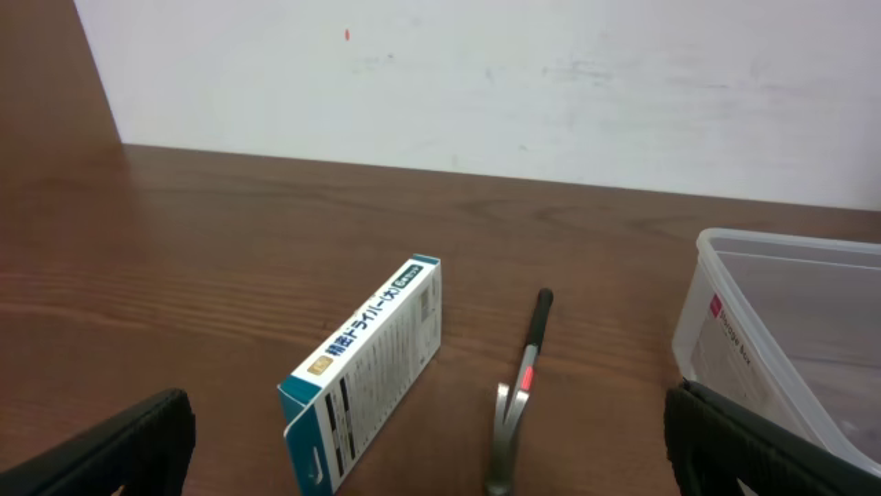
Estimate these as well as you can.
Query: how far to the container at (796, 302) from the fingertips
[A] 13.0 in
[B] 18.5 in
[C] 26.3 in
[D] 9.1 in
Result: A
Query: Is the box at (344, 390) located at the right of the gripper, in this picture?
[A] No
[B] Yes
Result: A
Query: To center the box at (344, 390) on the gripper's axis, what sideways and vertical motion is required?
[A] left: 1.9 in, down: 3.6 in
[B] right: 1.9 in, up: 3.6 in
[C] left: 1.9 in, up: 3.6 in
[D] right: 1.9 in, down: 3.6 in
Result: A
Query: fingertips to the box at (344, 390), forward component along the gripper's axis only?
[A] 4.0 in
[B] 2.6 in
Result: A
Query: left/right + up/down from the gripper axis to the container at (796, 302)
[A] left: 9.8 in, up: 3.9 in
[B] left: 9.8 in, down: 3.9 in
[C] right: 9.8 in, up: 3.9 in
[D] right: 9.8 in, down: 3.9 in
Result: D
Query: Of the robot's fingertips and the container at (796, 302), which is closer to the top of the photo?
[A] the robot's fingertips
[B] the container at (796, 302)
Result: B
